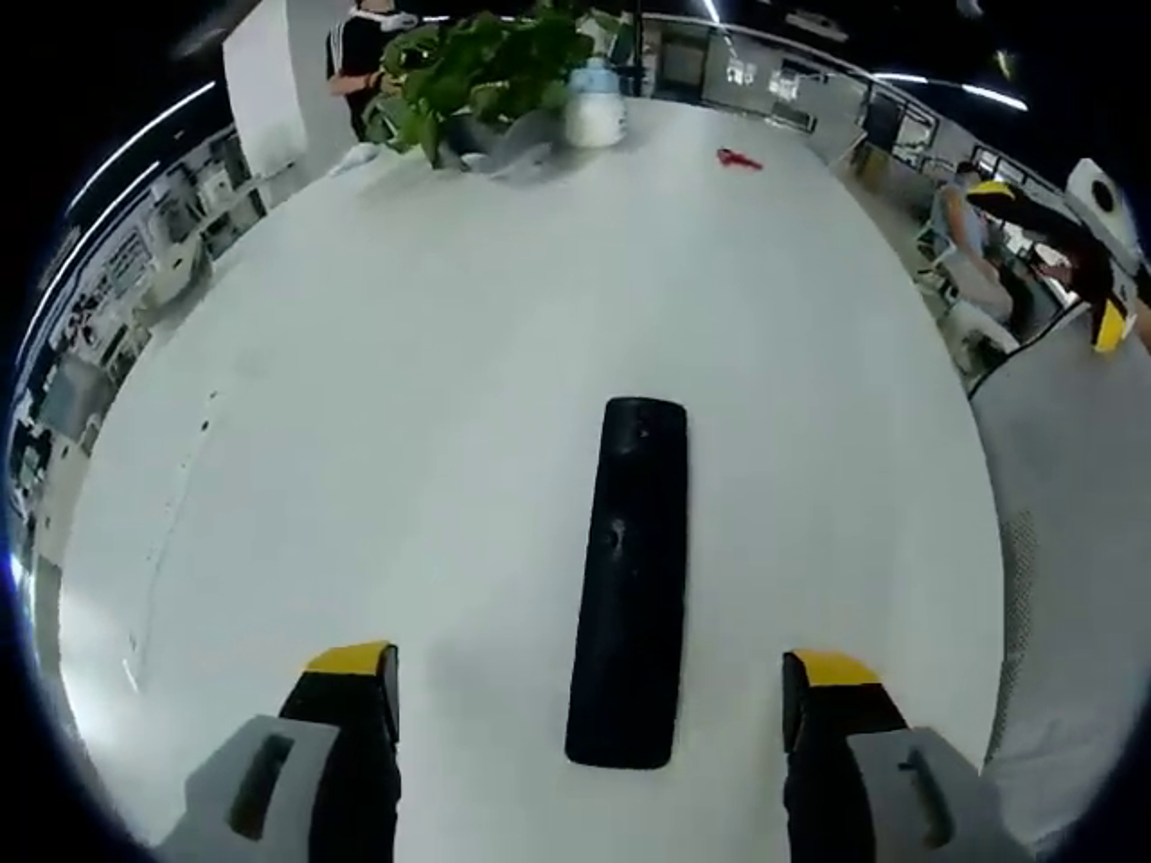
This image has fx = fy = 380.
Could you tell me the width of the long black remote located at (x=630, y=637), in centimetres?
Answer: 3.7 cm
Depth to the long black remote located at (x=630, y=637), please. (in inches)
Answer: 4.9 in
